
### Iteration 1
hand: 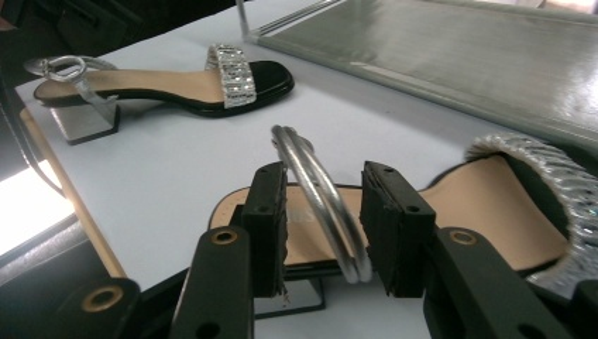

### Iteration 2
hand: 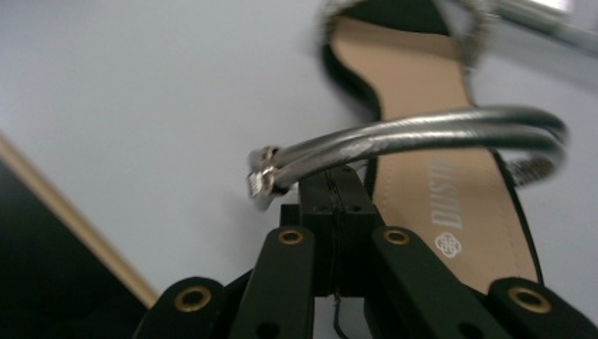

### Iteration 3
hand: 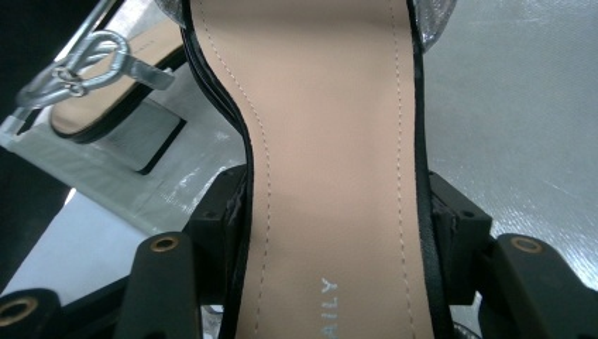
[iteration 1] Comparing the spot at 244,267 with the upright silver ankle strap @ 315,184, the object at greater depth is the upright silver ankle strap @ 315,184.
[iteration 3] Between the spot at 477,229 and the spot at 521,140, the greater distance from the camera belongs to the spot at 521,140.
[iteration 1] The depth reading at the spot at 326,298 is 172 millimetres.
